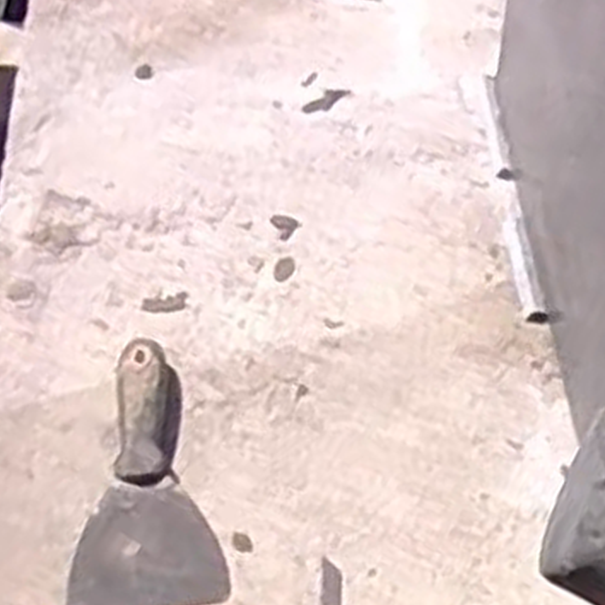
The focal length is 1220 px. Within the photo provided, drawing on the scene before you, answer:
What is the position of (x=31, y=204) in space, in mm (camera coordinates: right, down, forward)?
(-219, -79, 1014)

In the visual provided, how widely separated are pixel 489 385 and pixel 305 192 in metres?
0.25

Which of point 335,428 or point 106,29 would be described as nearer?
point 335,428

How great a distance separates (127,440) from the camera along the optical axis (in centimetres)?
81.8

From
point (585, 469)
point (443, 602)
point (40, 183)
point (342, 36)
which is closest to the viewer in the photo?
point (585, 469)

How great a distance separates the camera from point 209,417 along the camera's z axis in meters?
0.86

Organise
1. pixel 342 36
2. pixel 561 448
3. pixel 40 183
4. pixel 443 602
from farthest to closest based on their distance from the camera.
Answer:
pixel 342 36 → pixel 40 183 → pixel 561 448 → pixel 443 602

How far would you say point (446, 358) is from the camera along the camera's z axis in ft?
2.90

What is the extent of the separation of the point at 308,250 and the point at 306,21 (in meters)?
0.32

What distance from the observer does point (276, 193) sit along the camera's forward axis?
1.01m

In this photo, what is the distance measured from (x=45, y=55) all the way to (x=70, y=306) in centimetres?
32.1

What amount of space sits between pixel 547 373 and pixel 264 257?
0.798 ft

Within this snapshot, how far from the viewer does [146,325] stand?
91.6cm

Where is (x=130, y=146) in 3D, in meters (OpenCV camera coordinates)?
(-0.146, -0.133, 1.067)

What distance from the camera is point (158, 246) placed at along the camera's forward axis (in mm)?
977

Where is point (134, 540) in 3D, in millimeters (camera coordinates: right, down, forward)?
(-106, 151, 776)

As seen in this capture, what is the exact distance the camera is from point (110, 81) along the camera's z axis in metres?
1.12

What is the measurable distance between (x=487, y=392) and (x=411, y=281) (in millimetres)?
121

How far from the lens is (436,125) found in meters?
1.07

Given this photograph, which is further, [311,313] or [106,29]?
[106,29]

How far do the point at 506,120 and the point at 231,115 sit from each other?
0.791 ft

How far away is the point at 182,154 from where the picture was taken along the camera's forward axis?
1.06 meters

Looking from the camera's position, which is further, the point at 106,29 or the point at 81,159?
the point at 106,29
